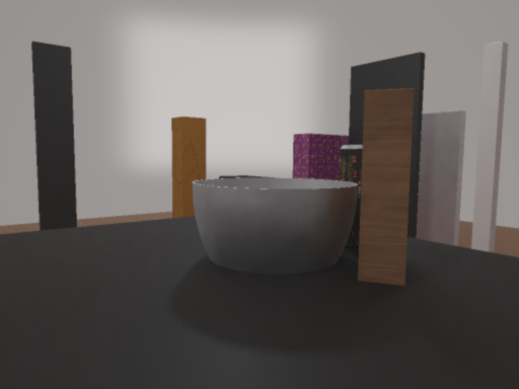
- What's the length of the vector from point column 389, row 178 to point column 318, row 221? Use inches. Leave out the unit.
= 3.1
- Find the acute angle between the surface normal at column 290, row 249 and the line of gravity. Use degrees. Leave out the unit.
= 73
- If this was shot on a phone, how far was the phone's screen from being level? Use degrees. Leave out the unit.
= 84
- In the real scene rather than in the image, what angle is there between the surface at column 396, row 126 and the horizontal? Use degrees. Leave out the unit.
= 90
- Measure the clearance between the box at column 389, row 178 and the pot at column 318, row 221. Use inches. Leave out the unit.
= 0.4
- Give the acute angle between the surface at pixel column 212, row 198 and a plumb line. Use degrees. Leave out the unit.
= 2
